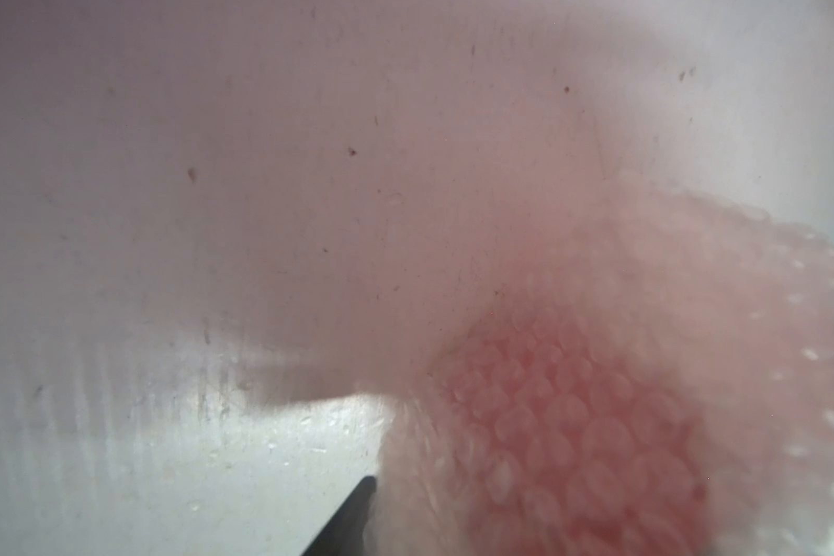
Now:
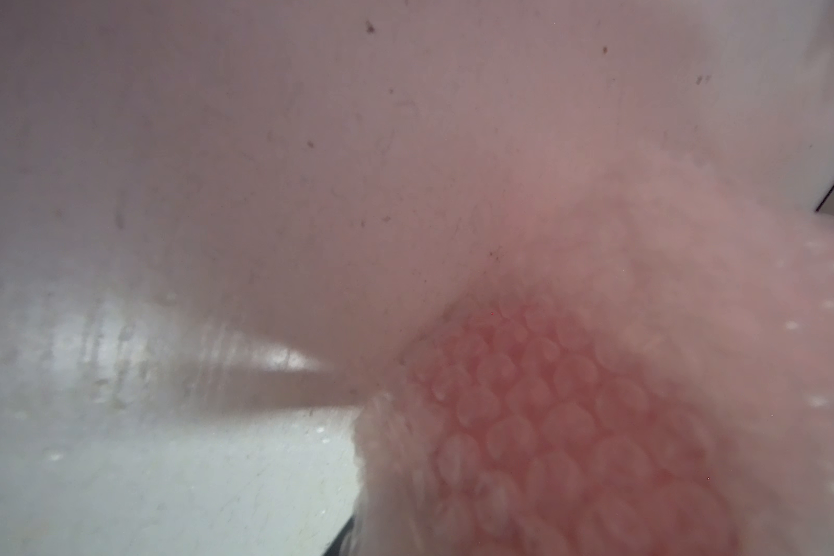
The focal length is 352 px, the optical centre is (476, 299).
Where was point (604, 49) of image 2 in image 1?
[565, 89]
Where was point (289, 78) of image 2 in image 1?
[300, 208]
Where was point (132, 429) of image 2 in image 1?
[239, 481]
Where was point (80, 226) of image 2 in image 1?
[184, 347]
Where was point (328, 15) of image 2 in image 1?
[319, 155]
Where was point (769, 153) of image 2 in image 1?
[799, 112]
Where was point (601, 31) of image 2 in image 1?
[558, 75]
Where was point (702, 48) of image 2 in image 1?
[677, 47]
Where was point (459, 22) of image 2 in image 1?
[423, 119]
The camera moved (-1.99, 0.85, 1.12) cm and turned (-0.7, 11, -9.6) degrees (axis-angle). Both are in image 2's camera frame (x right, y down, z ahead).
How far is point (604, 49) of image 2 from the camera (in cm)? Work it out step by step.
Same point in image 1: (565, 89)
Lens distortion: small, but non-square pixels can throw off triangulation
Depth by eye ≈ 9.9 cm
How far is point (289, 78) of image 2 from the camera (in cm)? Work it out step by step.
Same point in image 1: (300, 208)
Lens distortion: small, but non-square pixels can throw off triangulation
Depth by eye ≈ 6.7 cm
